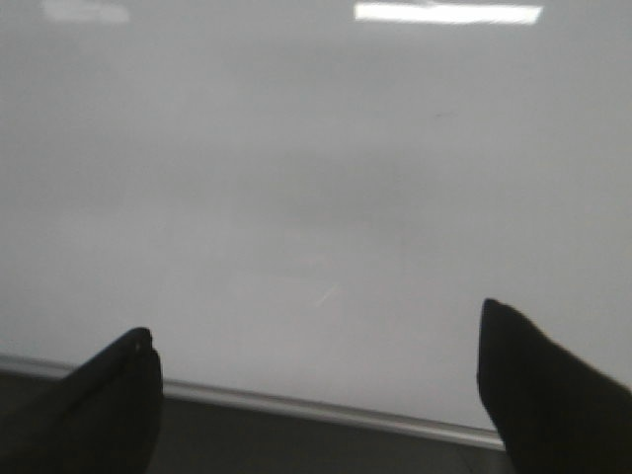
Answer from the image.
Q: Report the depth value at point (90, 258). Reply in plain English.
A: Seen from the camera, point (90, 258) lies at a depth of 401 millimetres.
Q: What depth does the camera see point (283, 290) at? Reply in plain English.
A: The camera is separated from point (283, 290) by 378 millimetres.
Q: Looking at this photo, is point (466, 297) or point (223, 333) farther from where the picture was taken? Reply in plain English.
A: Between point (466, 297) and point (223, 333), the greater distance from the camera belongs to point (223, 333).
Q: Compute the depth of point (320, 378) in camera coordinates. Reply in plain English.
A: From the viewpoint of this photo, point (320, 378) is 409 millimetres away.
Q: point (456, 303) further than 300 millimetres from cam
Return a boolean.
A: true
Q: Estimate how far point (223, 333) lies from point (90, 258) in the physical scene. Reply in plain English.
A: The Euclidean distance from point (90, 258) to point (223, 333) measures 125 millimetres.
